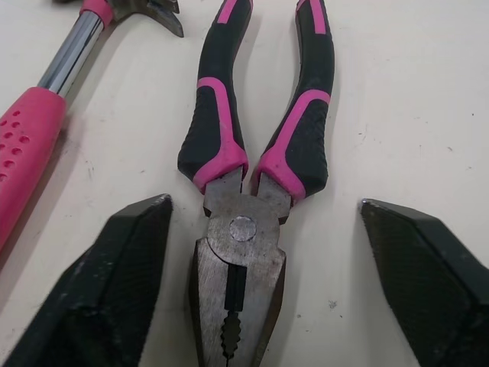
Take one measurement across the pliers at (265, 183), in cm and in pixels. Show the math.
Real size ≈ 4.1 cm
Opposite edges: (190, 179), (323, 187)
Size in pixels = √((323 − 190)² + (187 − 179)²) = 133 px
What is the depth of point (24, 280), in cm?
9.2
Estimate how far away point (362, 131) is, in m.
0.115
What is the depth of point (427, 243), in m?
0.067
